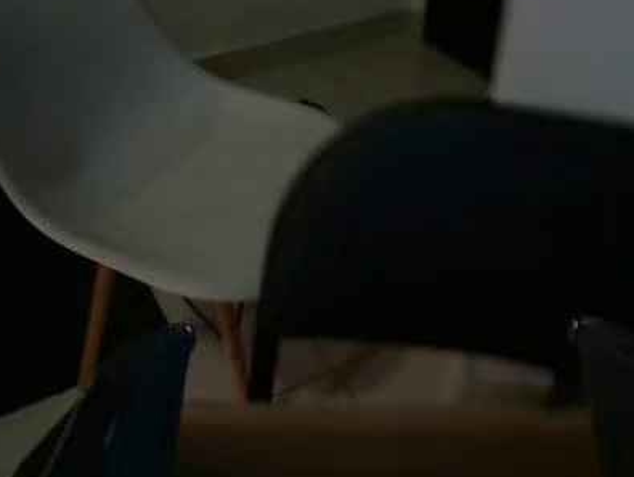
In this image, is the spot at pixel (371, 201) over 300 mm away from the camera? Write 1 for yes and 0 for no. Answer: 1
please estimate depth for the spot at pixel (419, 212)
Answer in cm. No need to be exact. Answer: 43 cm
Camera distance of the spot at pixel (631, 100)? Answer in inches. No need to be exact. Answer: 16 in
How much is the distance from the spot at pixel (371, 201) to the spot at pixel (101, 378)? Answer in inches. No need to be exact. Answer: 14 in
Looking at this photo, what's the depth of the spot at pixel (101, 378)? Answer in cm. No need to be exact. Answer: 9 cm
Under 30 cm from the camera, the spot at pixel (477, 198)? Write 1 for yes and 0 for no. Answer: 0
